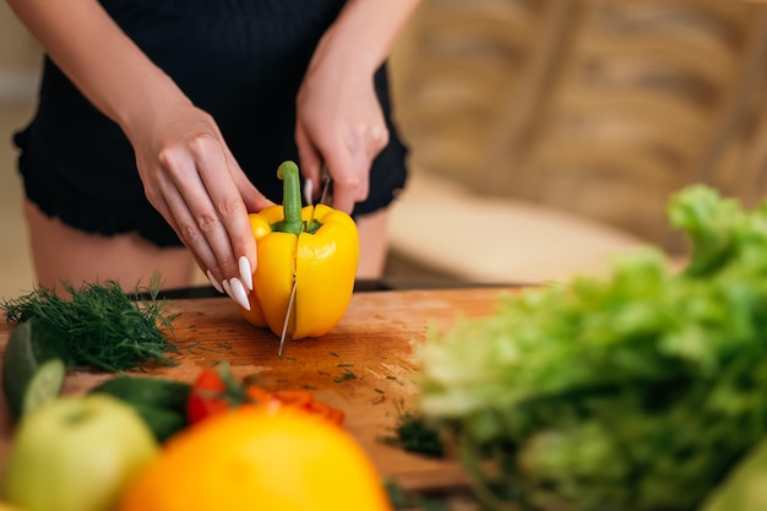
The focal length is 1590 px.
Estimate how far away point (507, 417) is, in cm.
83.8
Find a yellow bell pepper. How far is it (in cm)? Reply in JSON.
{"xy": [302, 264], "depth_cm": 111.8}
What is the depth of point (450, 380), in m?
0.837
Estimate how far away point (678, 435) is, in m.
0.822
